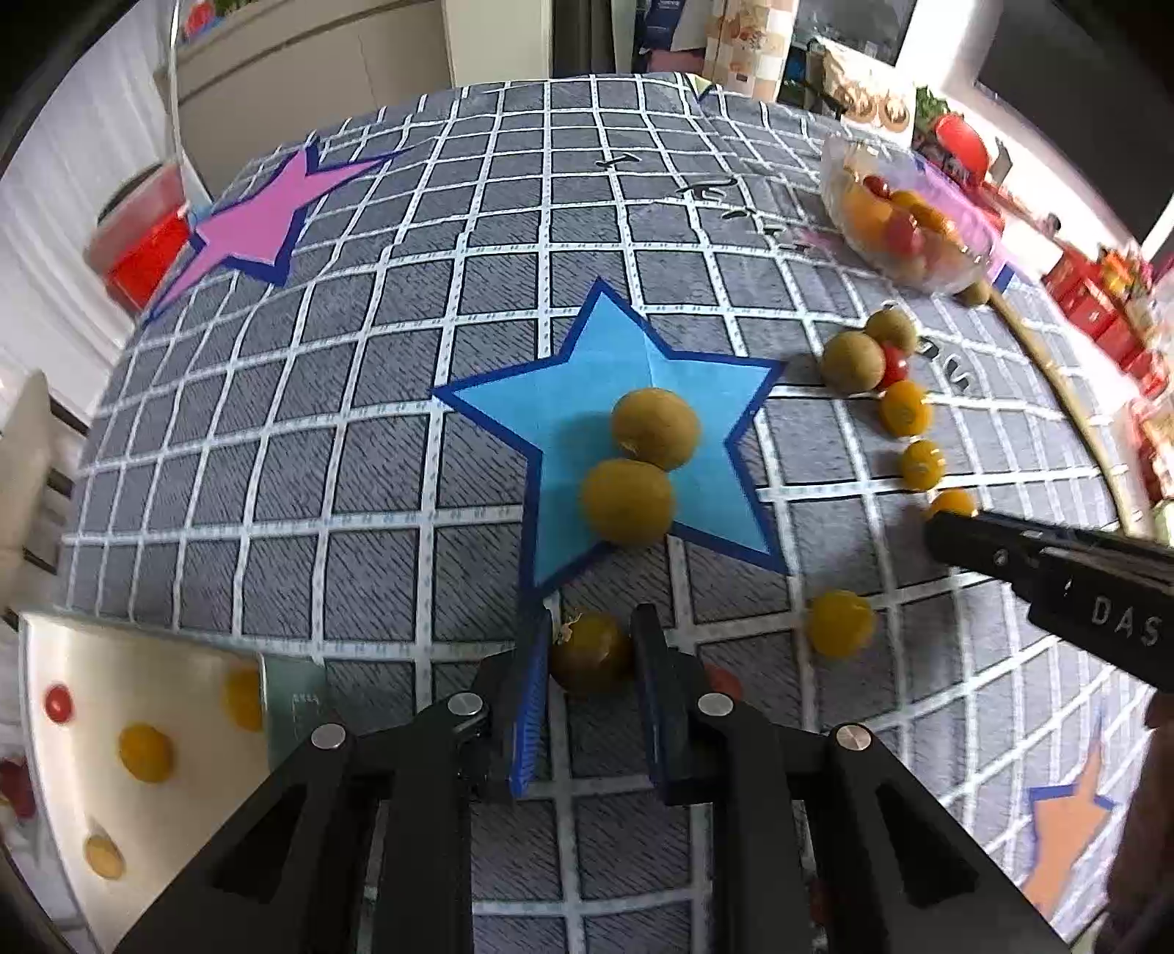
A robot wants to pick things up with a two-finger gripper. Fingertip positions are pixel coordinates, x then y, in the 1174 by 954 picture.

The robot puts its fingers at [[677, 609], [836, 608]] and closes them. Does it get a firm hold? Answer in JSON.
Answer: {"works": false, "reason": "finger_hits_object"}

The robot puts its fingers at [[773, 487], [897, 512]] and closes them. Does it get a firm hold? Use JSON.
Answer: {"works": false, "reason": "misses"}

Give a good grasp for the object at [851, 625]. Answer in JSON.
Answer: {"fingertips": [[817, 560], [840, 691]]}

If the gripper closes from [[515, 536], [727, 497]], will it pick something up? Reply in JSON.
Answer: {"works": true}

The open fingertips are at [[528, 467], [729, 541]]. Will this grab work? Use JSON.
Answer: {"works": true}

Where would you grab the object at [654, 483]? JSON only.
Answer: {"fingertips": [[545, 491], [701, 536]]}

